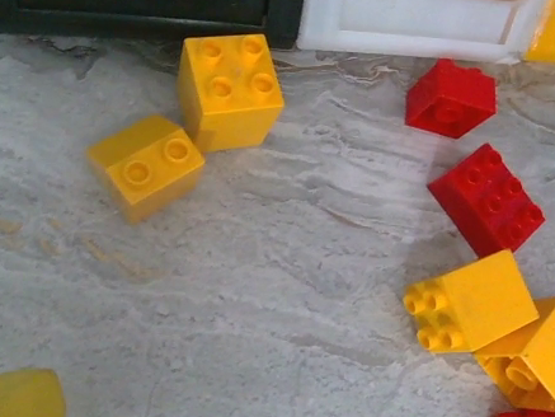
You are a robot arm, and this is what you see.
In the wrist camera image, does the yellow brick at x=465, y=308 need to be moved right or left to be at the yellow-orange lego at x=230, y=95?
left

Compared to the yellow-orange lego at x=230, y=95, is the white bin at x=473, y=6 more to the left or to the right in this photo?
right

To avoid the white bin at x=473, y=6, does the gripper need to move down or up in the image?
down

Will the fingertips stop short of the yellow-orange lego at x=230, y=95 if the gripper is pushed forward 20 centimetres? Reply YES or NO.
NO

